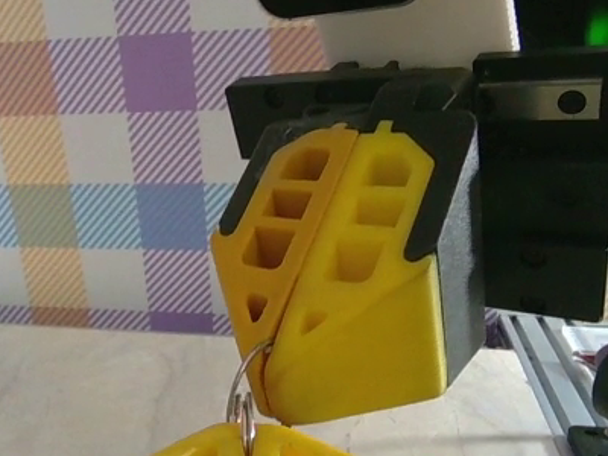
Which is farther from the spot the photo was taken from, the point at x=268, y=237 or the point at x=216, y=444?
Answer:
the point at x=268, y=237
whether the point at x=506, y=70 is farther from the viewer than the point at x=517, y=8
Answer yes or no.
Answer:
no
Tell me the depth offset from the point at x=324, y=202 to the point at x=49, y=345. (in mm)
Answer:
544 millimetres
camera to the point at x=72, y=248 distance pls
(in mm)
Answer:
766 millimetres
